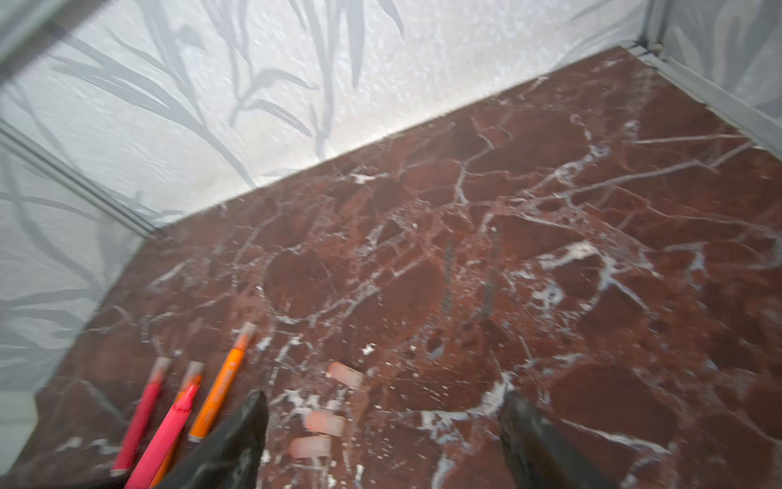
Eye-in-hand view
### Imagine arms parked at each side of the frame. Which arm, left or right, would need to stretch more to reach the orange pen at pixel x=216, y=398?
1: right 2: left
1: right

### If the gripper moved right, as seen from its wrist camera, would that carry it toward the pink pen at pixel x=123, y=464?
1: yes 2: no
2: no

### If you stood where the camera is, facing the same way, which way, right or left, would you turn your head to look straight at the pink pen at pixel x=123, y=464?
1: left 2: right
1: left

